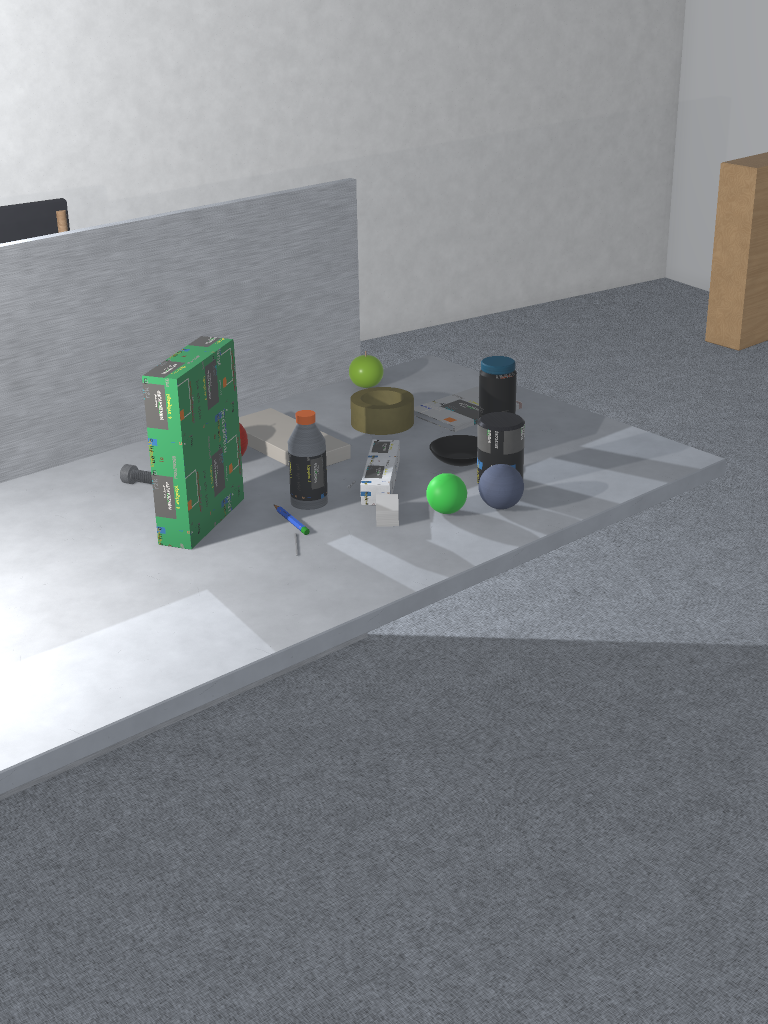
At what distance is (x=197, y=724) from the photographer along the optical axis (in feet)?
9.652

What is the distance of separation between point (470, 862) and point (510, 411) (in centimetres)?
84.8

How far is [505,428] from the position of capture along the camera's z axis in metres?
2.103

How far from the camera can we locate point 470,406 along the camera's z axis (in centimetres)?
246.3

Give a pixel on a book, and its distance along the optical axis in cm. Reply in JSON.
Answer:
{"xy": [454, 410], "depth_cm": 244.6}

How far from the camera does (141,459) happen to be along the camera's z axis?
2.294 metres

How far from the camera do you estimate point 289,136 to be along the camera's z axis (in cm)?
482.9

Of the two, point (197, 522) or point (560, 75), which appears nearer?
point (197, 522)

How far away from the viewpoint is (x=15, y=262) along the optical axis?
93.20 inches

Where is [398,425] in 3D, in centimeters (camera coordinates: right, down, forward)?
(2.5, -15.1, 237.6)

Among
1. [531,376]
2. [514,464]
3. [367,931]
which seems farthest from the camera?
[531,376]

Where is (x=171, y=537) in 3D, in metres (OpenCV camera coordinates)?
(-0.310, 0.037, 1.988)

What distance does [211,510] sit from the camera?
6.670 feet

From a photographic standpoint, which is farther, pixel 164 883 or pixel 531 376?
pixel 531 376

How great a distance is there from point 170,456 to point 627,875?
1188 millimetres

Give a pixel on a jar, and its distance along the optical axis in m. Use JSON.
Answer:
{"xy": [497, 385], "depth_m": 2.279}

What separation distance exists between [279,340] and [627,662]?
1.100 m

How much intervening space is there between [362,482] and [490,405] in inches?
12.44

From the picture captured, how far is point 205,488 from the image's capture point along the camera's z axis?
78.88 inches
